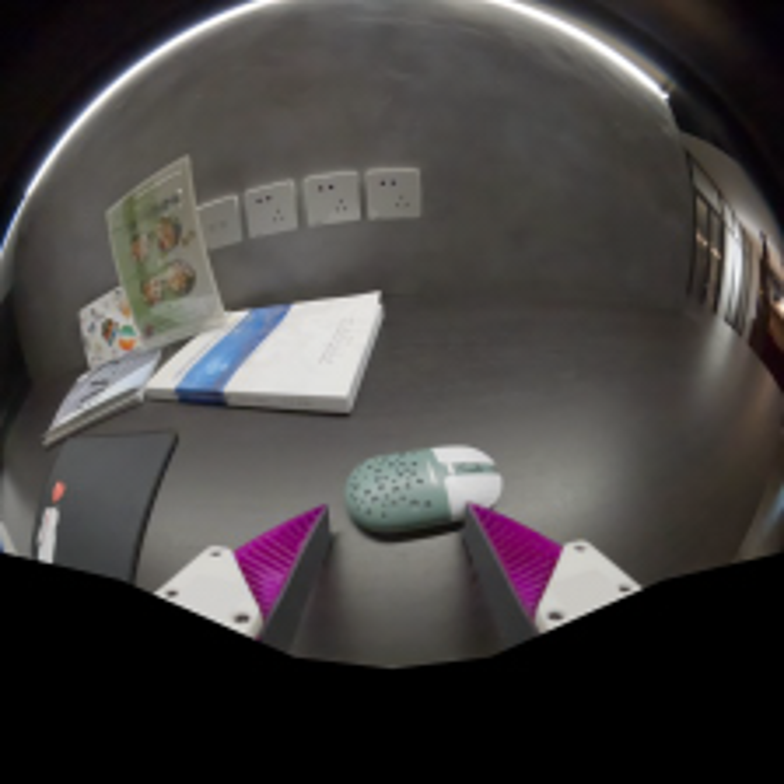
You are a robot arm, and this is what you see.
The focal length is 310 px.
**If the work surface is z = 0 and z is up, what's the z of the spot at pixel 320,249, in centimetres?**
10.4 centimetres

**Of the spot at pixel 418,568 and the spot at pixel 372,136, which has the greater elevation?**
The spot at pixel 372,136

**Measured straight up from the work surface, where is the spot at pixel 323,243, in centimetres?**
11.4 centimetres

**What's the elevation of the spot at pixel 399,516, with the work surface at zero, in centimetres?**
2.2 centimetres

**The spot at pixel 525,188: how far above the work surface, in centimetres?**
21.9 centimetres

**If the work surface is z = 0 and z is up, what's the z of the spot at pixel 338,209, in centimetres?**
17.0 centimetres

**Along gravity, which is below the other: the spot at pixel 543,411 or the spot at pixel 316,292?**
The spot at pixel 543,411

